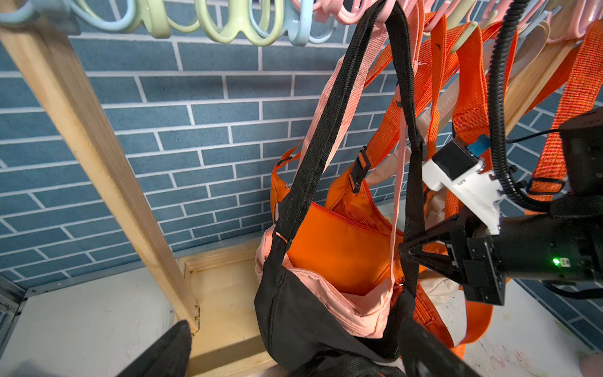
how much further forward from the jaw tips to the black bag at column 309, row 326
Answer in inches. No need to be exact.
5in.
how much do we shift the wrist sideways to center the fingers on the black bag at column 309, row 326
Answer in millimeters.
21mm to the right.
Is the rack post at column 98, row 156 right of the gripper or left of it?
Left.
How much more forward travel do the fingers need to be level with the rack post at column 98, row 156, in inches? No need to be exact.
4in.
